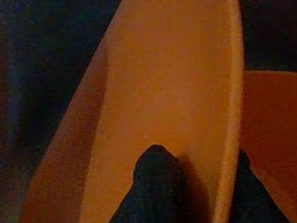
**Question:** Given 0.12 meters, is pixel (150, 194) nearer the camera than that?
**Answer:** Yes

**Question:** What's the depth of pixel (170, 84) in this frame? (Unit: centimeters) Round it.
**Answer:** Looks like 12 centimeters.

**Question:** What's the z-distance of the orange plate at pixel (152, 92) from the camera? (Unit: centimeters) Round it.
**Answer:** Depth: 14 centimeters.

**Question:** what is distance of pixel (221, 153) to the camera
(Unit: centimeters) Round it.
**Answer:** 7 centimeters, roughly.

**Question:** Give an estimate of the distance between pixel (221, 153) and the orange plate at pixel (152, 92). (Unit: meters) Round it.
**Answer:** Around 0.07 meters, point to point.

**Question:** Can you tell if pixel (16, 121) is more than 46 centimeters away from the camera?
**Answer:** No

